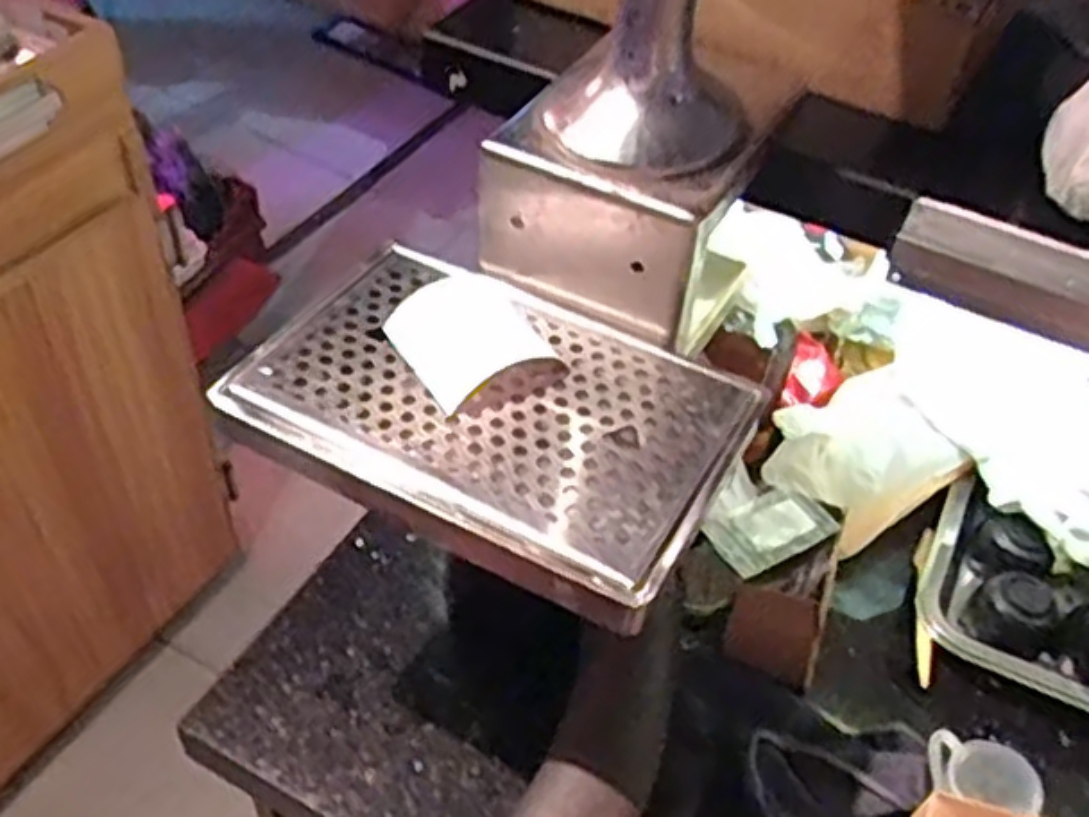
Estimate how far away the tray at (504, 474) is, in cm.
56.6
